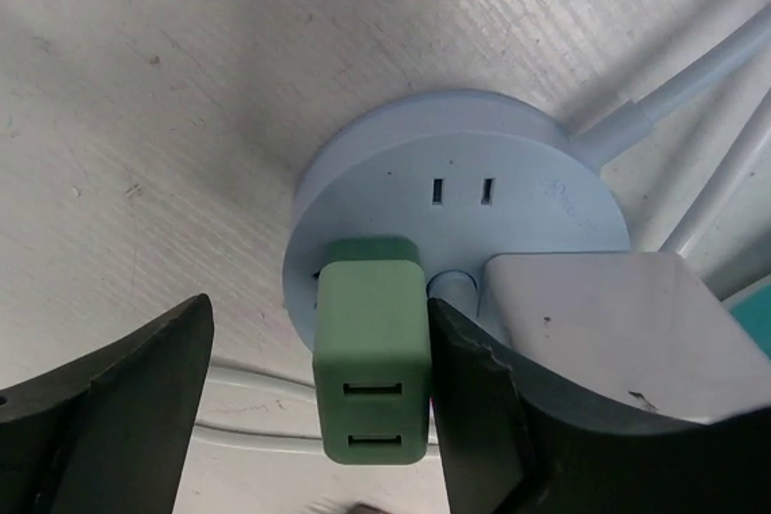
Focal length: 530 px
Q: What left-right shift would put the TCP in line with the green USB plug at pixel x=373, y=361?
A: right 14 mm
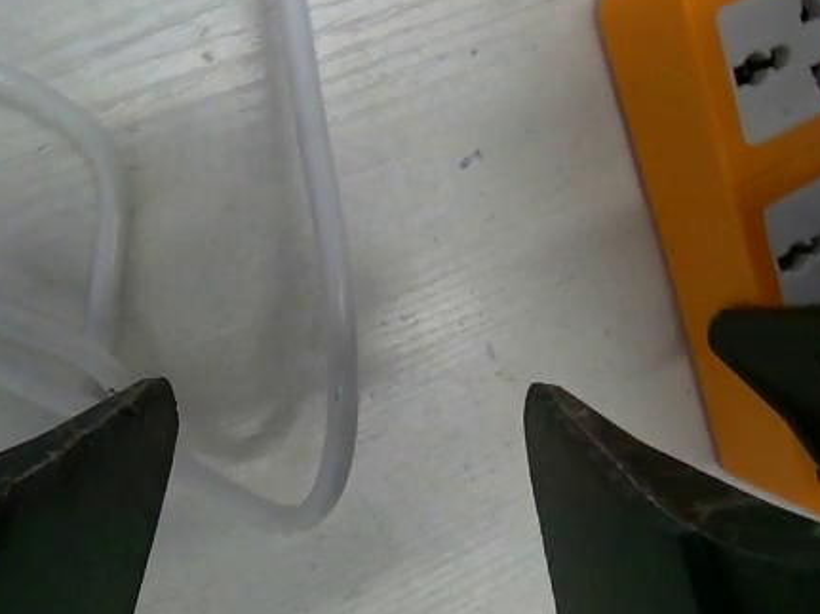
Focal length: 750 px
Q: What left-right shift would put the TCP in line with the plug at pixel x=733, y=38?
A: right 89 mm
